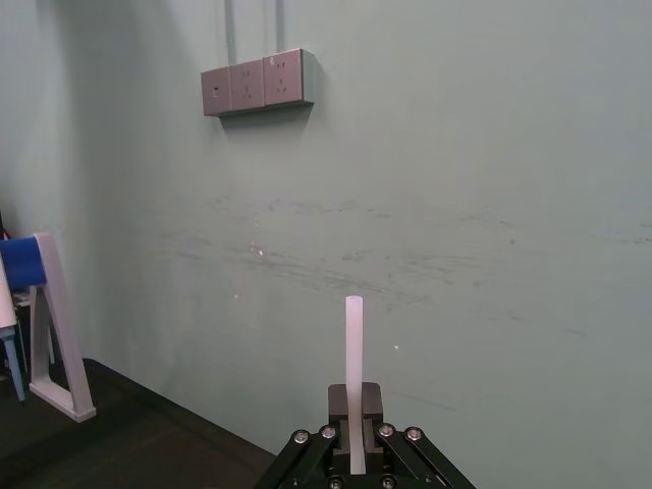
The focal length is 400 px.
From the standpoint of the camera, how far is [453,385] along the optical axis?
65.6cm

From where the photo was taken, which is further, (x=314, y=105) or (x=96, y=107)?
(x=96, y=107)

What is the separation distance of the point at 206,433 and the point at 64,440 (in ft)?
0.623

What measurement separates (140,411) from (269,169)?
0.485m

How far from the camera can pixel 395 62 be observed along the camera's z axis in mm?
626

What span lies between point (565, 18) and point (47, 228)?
1.642 metres

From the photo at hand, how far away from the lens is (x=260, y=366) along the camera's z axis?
3.002ft

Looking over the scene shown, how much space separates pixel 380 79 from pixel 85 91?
95.5cm

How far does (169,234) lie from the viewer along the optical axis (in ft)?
3.373

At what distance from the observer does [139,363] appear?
1226mm

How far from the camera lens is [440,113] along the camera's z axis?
1.967ft

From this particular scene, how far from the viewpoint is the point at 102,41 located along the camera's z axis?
105.9 centimetres

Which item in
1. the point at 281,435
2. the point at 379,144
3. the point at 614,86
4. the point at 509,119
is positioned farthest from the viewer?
the point at 281,435

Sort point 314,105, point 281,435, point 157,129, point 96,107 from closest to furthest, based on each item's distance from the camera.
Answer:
point 314,105
point 281,435
point 157,129
point 96,107

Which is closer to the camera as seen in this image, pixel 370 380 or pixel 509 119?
pixel 509 119

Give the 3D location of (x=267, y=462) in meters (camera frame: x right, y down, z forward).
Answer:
(-0.080, 0.269, 0.509)

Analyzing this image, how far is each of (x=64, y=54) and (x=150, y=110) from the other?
45.2 cm

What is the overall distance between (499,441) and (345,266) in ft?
1.242

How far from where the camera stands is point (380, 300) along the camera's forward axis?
2.326 ft

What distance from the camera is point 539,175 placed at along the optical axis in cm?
53.9

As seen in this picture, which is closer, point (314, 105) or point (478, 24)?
point (478, 24)

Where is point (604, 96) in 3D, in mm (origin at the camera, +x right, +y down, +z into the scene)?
(336, -190, 486)

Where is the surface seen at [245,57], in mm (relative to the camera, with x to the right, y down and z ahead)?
(-169, -386, 795)
